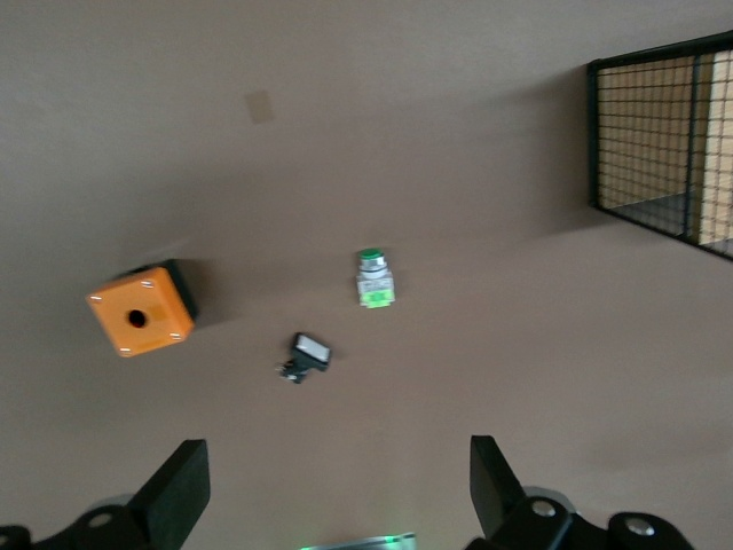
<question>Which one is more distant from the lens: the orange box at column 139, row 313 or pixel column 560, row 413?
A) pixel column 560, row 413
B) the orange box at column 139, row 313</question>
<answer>A)</answer>
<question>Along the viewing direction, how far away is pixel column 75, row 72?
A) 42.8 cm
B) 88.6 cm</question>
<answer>A)</answer>
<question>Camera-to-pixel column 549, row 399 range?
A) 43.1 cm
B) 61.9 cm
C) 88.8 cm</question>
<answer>B)</answer>
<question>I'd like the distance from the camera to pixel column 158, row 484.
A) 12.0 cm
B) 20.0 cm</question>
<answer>A)</answer>
